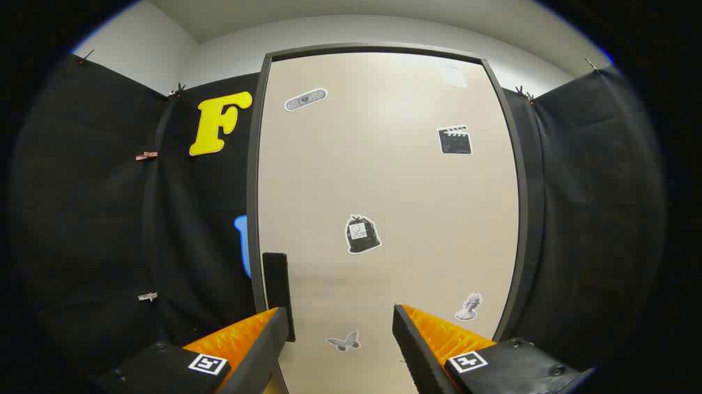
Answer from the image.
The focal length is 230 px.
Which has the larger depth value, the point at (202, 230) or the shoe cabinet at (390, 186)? the point at (202, 230)
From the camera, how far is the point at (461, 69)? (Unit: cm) about 26.8 cm
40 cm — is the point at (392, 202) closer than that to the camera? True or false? true
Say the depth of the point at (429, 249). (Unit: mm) about 253 mm
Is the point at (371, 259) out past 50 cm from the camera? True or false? false
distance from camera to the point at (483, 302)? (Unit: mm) about 238 mm
